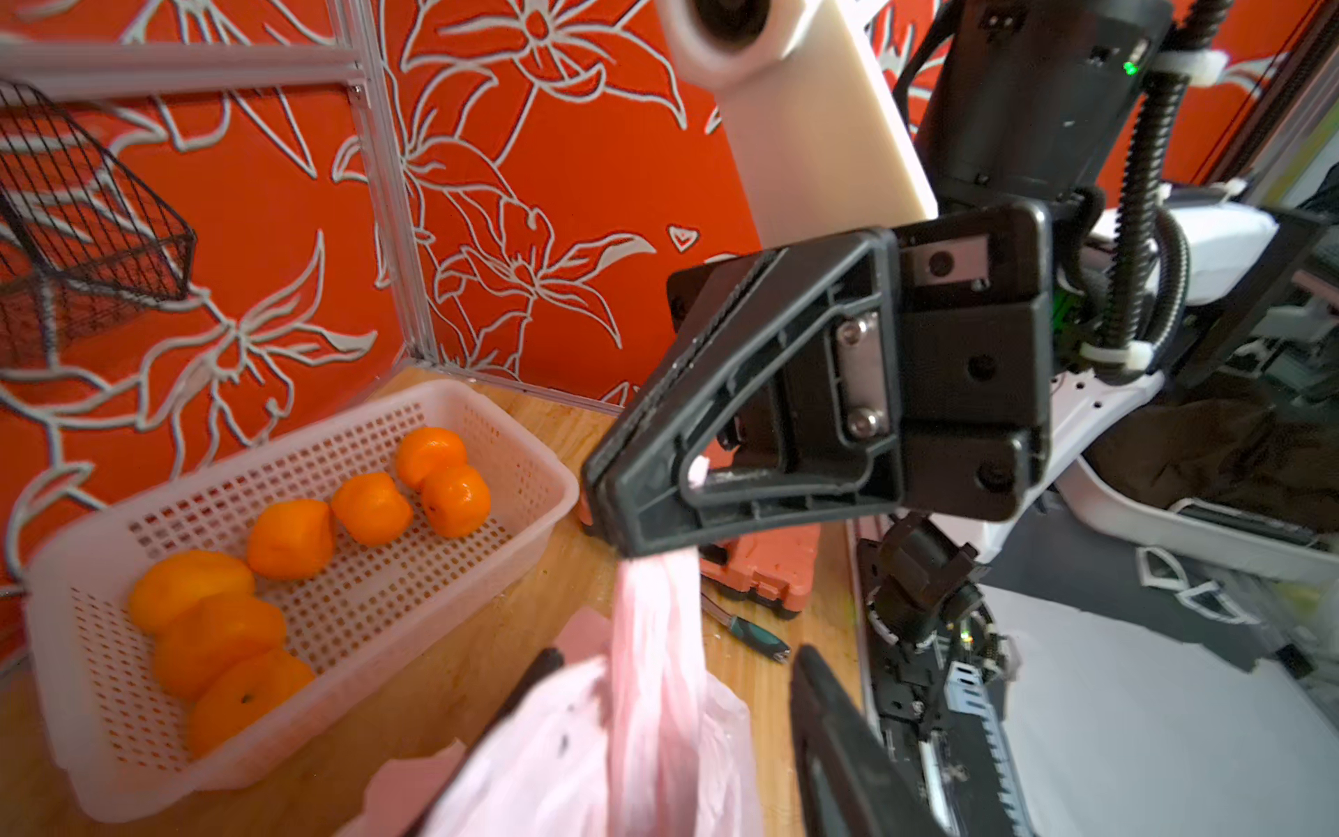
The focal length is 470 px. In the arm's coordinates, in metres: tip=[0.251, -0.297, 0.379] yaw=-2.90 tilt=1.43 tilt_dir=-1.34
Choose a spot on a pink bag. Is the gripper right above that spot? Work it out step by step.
Pink bag: pixel (651, 652)
Going straight down, the gripper lands at: (677, 669)
Offset right in the picture ≈ -0.006 m
Offset up in the picture ≈ -0.001 m
Picture right, in the arm's axes = (cos(yaw), sin(yaw)) = (cos(-2.90), sin(-2.90)) = (-0.971, -0.239)
Picture up, in the arm's axes = (-sin(yaw), cos(yaw)) = (0.239, -0.971)
Move = offset right × picture right + offset up × picture up = -0.006 × (-0.971, -0.239) + (-0.001) × (0.239, -0.971) = (0.006, 0.002) m
Target = tip + move = (0.251, -0.297) + (0.006, 0.002) = (0.257, -0.295) m
Distance to move = √(0.006² + 0.002²) = 0.006 m
Lined up (within 0.02 m)? 0.006 < 0.02, so yes
